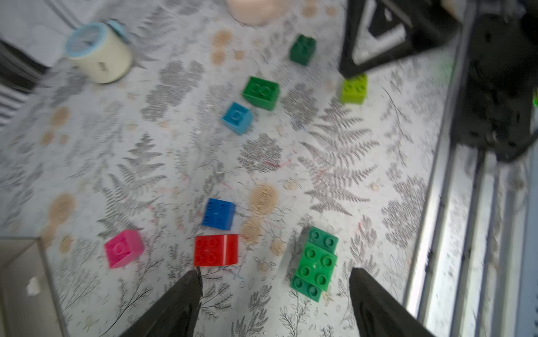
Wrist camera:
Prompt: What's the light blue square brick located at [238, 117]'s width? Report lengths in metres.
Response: 0.037

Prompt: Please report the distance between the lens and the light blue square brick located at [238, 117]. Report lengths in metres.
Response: 0.270

